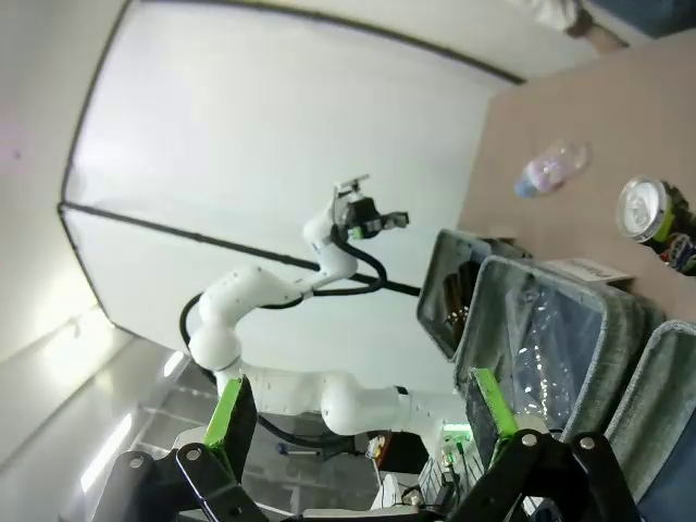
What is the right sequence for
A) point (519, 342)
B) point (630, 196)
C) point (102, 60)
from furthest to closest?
point (102, 60) → point (519, 342) → point (630, 196)

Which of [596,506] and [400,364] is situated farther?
[400,364]

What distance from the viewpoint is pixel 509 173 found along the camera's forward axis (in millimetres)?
777

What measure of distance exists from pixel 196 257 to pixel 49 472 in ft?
6.145

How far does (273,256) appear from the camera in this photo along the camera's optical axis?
1.370m

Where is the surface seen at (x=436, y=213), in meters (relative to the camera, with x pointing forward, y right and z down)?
(1.462, 0.316, -0.210)

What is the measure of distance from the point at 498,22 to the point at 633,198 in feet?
4.716

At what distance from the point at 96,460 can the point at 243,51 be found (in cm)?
262.4

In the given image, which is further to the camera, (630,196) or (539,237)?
(539,237)

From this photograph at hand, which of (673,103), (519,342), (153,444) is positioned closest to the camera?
(673,103)

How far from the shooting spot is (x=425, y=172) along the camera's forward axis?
1.453 metres

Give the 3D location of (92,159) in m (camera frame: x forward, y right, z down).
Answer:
(1.282, -1.026, -0.434)

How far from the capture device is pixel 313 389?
0.861 m

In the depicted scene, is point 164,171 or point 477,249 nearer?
point 477,249

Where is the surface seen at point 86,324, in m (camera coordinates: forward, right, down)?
(2.299, -1.856, 0.386)

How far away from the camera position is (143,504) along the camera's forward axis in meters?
0.076

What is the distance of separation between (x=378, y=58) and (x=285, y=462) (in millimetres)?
3399

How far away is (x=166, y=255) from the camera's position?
1419 mm

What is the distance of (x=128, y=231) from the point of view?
1370 millimetres

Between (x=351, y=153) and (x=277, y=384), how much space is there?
90.9 cm

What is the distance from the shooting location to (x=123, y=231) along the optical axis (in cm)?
137.1

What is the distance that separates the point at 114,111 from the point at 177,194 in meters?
0.463

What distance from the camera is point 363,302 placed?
145.8cm
